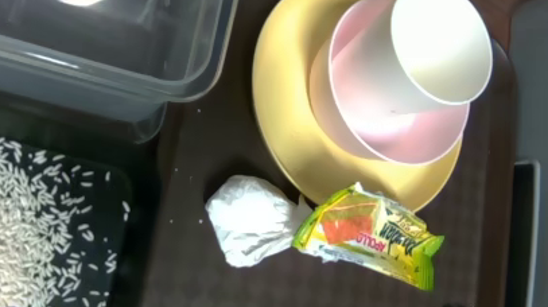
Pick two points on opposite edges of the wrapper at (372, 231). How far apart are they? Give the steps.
Actual span ≈ 4.9 cm
Endpoints: (362, 266), (383, 195)
Apparent span = √((383 - 362)² + (266 - 195)²) = 74 px
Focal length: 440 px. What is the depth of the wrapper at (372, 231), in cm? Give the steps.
Depth = focal length · actual span / apparent span = 440 · 4.9 / 74 = 29.1 cm
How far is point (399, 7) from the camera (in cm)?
24.7
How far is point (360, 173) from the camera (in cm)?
32.9
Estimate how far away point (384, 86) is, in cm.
25.9
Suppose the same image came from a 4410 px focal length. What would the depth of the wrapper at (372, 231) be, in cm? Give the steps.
Depth = focal length · actual span / apparent span = 4410 · 4.9 / 74 = 292.0 cm
